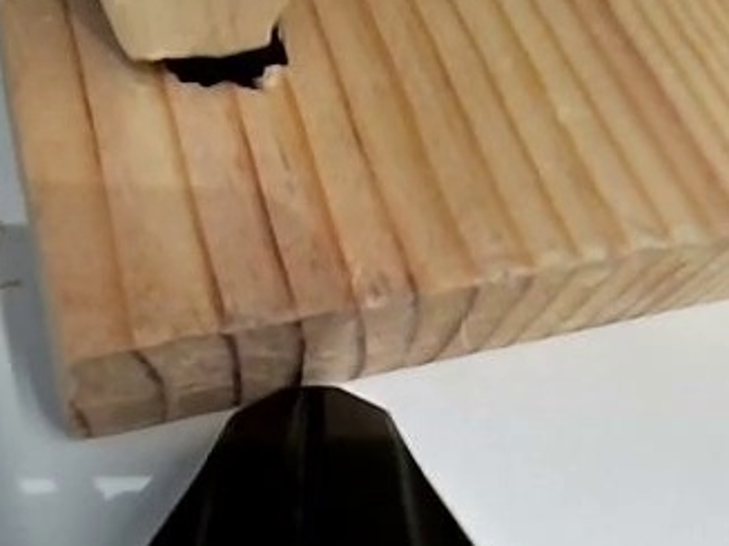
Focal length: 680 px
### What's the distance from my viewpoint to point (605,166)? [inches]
About 4.2 inches

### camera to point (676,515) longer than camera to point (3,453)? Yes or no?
Yes

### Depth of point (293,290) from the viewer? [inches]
About 3.3 inches

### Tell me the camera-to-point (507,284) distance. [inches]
About 3.7 inches

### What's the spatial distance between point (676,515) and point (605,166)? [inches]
About 2.2 inches

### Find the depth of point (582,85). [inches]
About 4.4 inches

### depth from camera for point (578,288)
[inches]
About 4.0 inches

